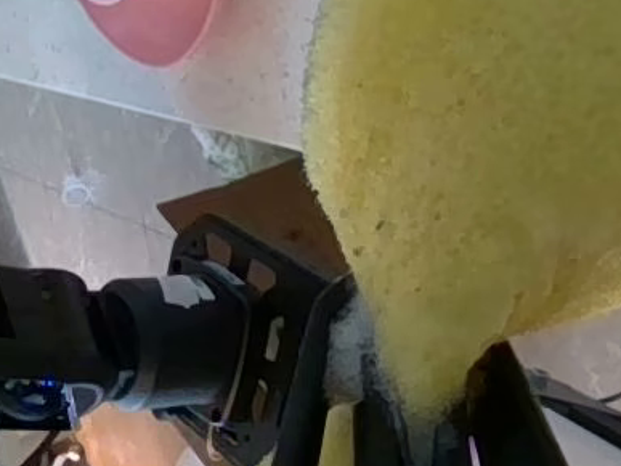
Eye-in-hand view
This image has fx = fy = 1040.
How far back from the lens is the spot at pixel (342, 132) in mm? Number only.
114
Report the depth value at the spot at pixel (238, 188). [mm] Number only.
1806
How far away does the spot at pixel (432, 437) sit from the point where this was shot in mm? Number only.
111
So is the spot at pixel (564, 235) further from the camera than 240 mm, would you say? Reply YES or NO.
NO
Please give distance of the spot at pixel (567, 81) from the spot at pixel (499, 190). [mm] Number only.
13
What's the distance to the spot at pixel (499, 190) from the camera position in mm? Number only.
110
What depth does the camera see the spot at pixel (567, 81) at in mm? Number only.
110
